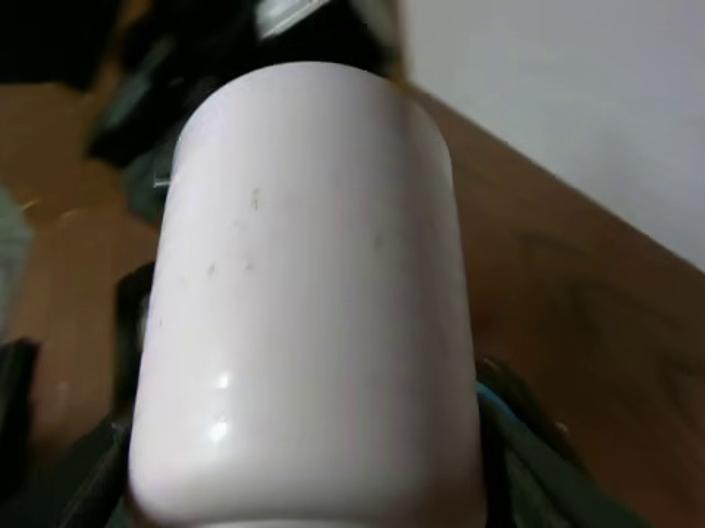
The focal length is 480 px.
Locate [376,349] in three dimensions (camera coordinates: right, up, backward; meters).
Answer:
(0.004, -0.013, -0.074)

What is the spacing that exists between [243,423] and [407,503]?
2.6 cm

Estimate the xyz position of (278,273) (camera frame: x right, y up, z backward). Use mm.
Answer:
(-12, -1, -74)

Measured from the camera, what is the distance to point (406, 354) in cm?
7.6

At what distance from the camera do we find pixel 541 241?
0.591 m

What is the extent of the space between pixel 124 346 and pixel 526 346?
0.459m

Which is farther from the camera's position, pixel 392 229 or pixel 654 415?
pixel 654 415

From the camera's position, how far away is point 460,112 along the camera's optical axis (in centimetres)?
87.1

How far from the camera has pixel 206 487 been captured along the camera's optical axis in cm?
6.5

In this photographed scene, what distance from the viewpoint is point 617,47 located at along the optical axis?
509 mm

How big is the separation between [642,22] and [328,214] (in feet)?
1.745

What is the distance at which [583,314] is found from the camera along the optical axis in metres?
0.500

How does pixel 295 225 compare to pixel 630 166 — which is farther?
pixel 630 166

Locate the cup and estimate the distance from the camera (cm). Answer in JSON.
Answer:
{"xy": [307, 295], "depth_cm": 7.3}

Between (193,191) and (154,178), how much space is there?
11.4cm

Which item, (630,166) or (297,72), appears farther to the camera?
(630,166)

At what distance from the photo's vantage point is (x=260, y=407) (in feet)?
0.222

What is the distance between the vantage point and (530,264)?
1.863ft
